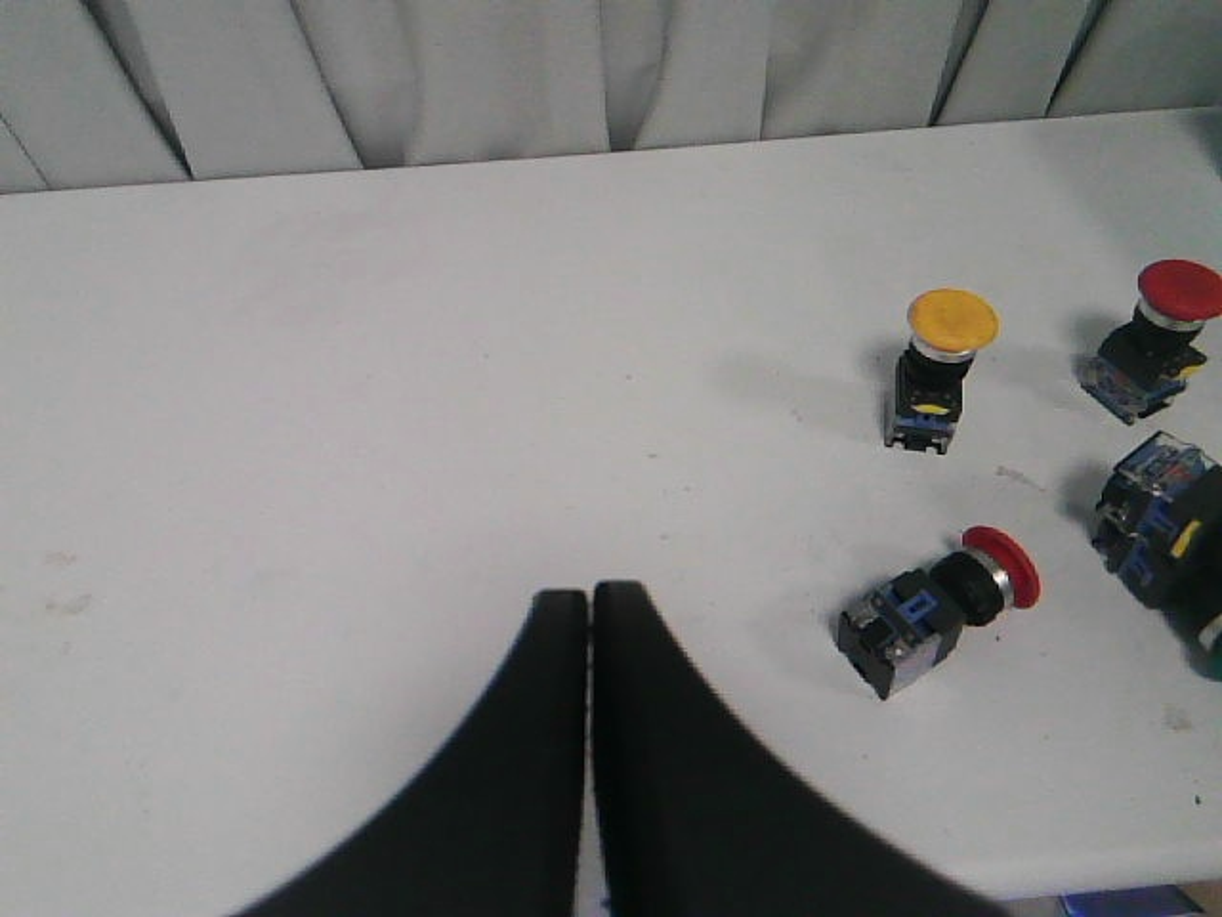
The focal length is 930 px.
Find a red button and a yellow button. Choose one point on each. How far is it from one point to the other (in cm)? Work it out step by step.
Red button: at (1177, 287), depth ≈ 42.0 cm
Yellow button: at (951, 319), depth ≈ 40.7 cm
Difference in the image plane ≈ 10.5 cm
Depth difference = 42.0 - 40.7 = 1.3 cm
Distance = sqrt(difference in the image plane^2 + depth difference^2) = sqrt(10.5^2 + 1.3^2) = 10.6 cm
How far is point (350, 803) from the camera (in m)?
0.351
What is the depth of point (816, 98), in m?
0.623
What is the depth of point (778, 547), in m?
0.427
